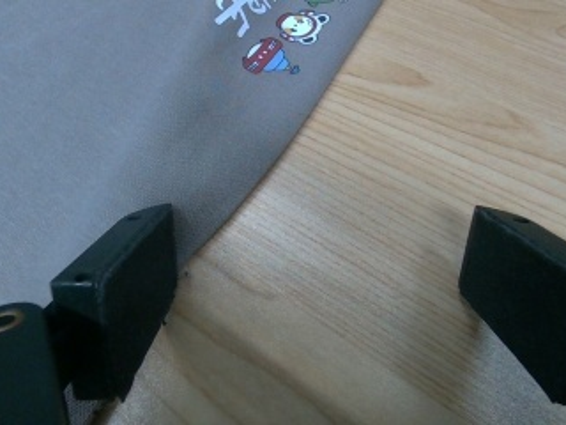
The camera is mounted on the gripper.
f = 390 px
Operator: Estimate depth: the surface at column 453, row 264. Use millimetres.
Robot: 106
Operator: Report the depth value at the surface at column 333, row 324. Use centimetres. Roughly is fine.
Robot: 10
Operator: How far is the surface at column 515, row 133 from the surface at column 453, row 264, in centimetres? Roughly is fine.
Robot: 5
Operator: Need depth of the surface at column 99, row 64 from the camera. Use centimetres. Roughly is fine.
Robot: 14
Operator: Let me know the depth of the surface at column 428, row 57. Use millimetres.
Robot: 144
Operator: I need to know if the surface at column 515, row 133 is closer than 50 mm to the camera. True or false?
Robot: false
